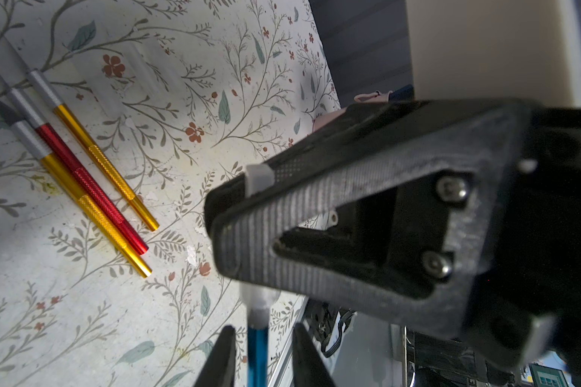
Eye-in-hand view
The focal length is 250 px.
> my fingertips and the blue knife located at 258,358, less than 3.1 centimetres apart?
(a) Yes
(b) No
a
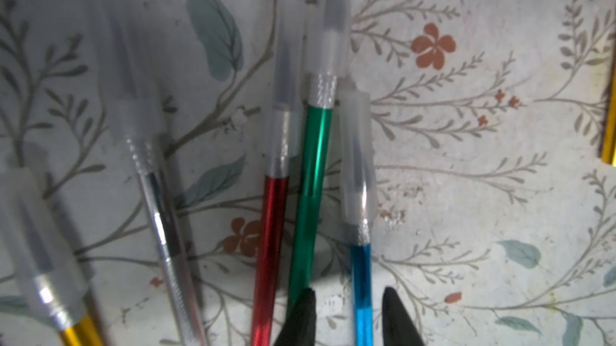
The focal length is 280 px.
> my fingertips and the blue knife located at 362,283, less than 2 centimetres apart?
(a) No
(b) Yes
b
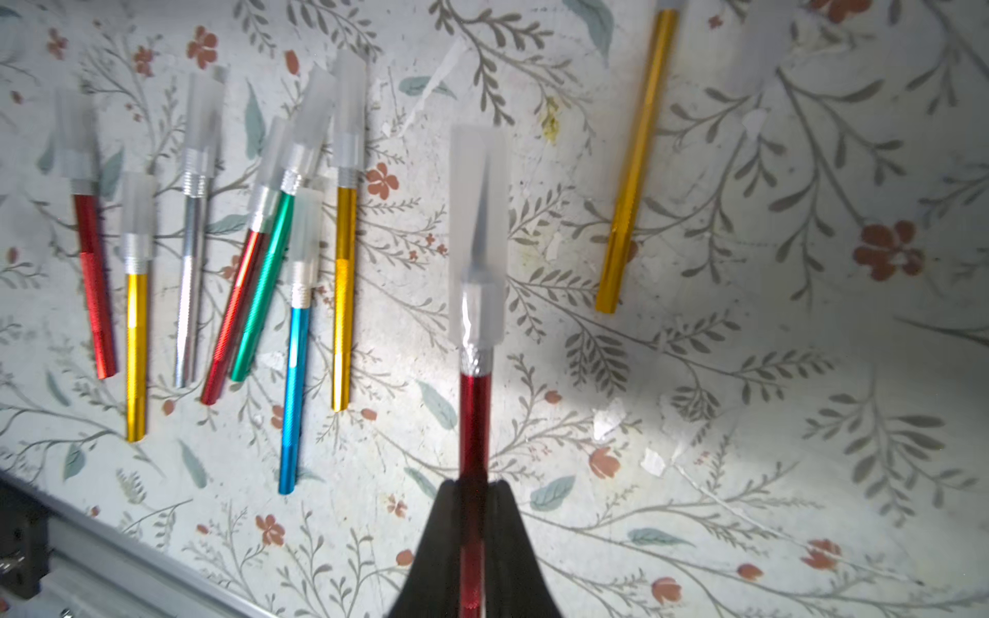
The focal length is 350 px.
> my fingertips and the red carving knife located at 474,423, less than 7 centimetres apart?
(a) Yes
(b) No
a
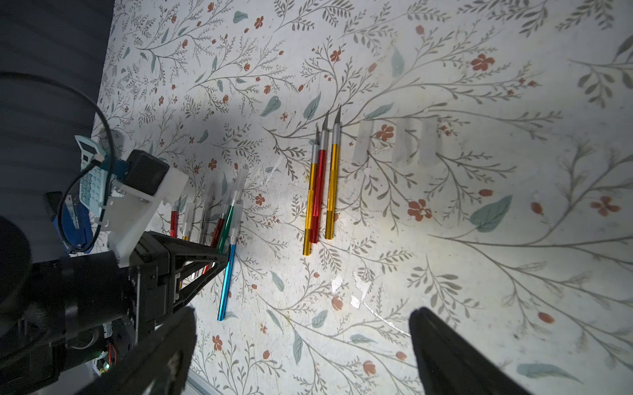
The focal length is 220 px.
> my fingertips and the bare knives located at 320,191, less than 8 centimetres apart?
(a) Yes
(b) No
b
